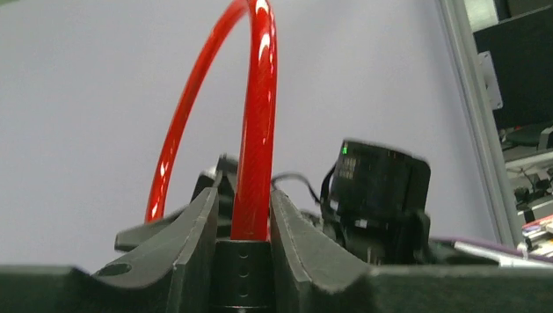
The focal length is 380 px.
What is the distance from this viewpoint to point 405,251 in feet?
0.99

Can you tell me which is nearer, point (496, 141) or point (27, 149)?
point (27, 149)

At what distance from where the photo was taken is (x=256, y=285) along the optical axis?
11.4 centimetres

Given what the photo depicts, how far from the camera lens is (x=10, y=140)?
0.56 m

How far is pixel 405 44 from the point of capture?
64.7cm

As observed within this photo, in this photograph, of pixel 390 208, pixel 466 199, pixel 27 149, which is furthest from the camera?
pixel 466 199

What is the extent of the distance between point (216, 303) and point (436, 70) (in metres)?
0.65

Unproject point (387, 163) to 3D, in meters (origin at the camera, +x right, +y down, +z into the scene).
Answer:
(0.083, 0.006, 0.293)

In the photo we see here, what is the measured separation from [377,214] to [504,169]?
512 mm

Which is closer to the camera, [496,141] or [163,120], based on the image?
[163,120]

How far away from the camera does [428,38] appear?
652mm

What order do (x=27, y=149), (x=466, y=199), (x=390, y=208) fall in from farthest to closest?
(x=466, y=199)
(x=27, y=149)
(x=390, y=208)

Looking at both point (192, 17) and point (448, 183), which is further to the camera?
point (448, 183)

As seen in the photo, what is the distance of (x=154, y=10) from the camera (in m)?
0.57

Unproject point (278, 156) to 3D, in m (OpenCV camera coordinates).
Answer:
(0.002, -0.001, 0.627)

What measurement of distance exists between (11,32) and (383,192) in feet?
1.94

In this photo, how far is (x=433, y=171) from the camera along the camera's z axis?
0.68m

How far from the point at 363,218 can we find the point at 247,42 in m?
0.40

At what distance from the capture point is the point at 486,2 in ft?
13.35

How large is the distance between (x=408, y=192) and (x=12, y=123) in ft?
1.91

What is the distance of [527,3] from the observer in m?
4.01

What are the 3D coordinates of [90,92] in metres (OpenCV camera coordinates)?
(-0.292, -0.100, 0.571)

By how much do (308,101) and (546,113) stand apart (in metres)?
0.49
